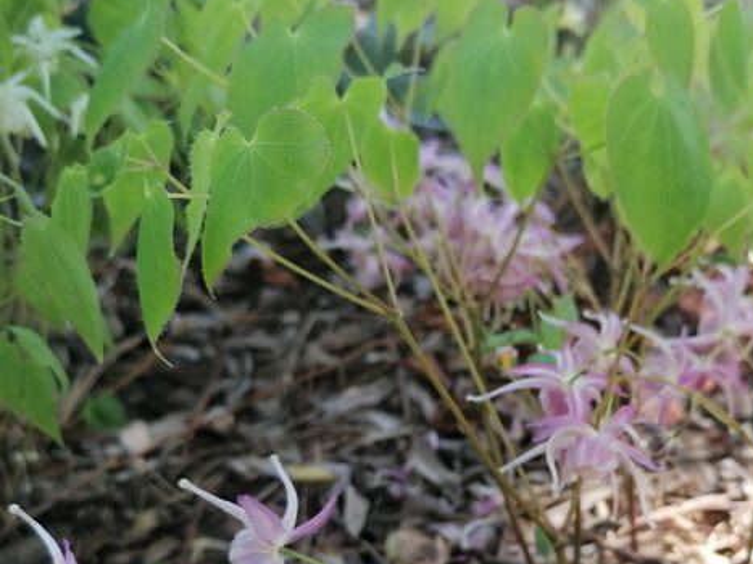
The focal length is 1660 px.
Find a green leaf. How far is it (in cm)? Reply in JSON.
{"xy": [658, 165], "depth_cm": 38.6}
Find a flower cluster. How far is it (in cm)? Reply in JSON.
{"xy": [668, 373], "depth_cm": 49.6}
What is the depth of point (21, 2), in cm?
52.3
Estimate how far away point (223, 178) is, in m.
0.358
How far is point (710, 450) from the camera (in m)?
0.643
